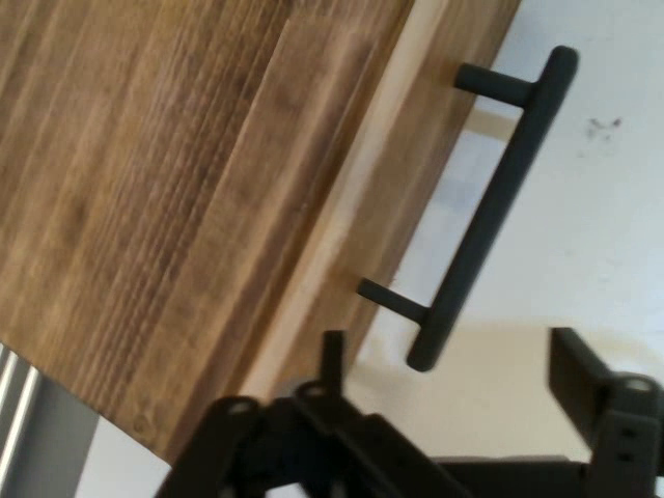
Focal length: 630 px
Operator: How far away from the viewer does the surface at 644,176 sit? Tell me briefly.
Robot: Looks like 14.0 inches.
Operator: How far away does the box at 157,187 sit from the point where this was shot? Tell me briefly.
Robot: Approximately 12.5 inches.
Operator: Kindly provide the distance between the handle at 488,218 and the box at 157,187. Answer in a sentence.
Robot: That's roughly 6.6 inches.
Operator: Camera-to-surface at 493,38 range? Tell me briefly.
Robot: Around 14.2 inches.
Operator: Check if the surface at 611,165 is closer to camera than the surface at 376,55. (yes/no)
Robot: no
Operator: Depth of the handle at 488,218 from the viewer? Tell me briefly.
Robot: Roughly 12.5 inches.
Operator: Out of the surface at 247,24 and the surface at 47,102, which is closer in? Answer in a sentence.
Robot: The surface at 247,24 sits closer.
